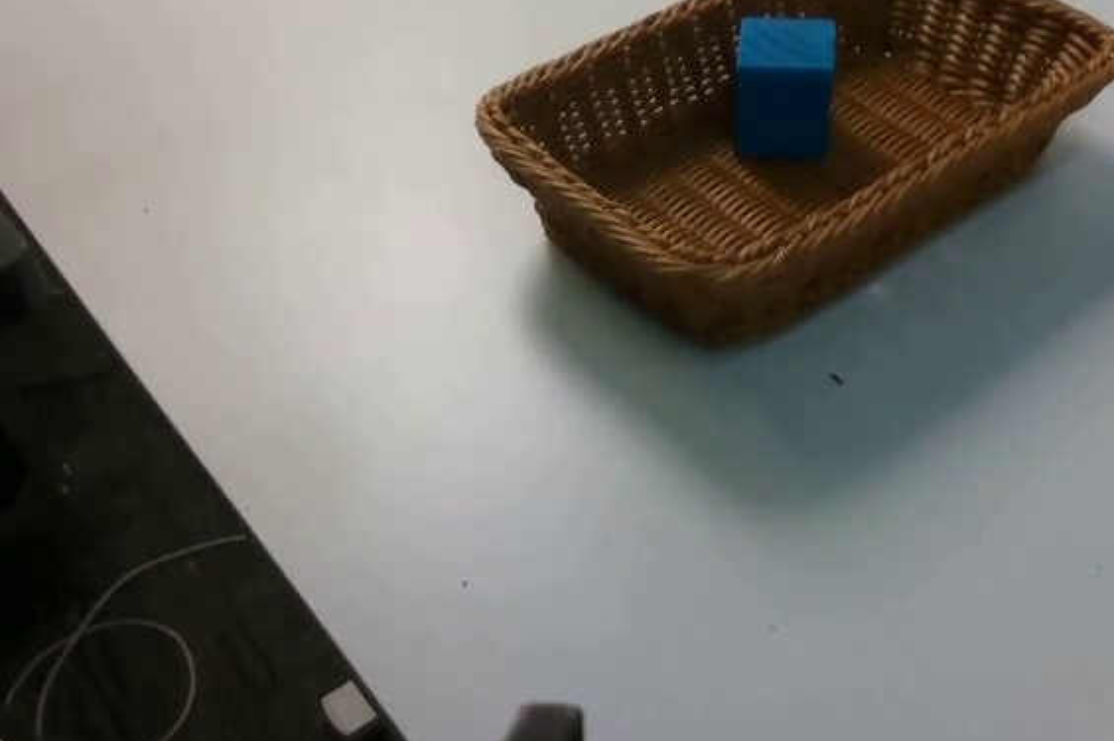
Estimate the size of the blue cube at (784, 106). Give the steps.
Actual size ≈ 6.9 cm
Edge pixels: (783, 156), (788, 18)
Size in pixels = sqrt((788 - 783)^2 + (156 - 18)^2) = 138 px
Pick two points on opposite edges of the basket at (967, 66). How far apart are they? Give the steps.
Actual size ≈ 29.1 cm
Edge pixels: (558, 243), (1073, 10)
Size in pixels = sqrt((1073 - 558)^2 + (243 - 10)^2) = 565 px
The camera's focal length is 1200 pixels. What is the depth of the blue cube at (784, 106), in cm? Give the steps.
Depth = focal length * actual size / size in pixels = 1200 * 6.9 / 138 = 60.0 cm
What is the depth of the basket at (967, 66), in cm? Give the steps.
Depth = focal length * actual size / size in pixels = 1200 * 29.1 / 565 = 61.8 cm
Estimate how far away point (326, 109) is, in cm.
70.5
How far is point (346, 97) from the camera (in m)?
0.712
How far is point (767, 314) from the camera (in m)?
0.551
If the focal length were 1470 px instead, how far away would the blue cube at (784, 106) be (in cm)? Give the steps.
Depth = focal length * actual size / size in pixels = 1470 * 6.9 / 138 = 73.5 cm
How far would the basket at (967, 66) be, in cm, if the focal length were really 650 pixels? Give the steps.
Depth = focal length * actual size / size in pixels = 650 * 29.1 / 565 = 33.5 cm
